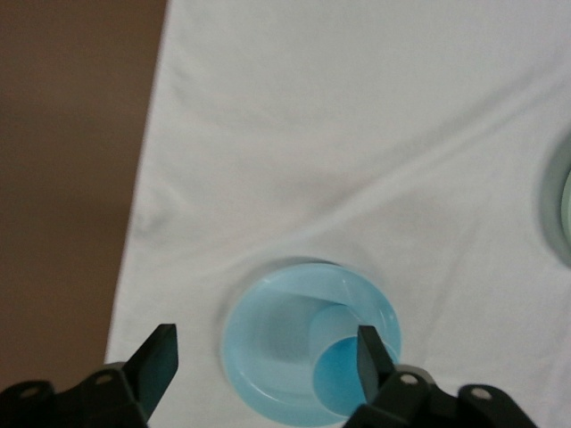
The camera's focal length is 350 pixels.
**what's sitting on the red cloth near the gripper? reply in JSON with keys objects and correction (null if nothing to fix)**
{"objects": ["blue plate", "blue cup"], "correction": "the cloth is white, not red"}

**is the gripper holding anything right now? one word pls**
No

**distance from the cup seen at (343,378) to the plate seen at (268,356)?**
82 mm

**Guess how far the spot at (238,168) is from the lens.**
332 mm

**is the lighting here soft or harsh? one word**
Soft

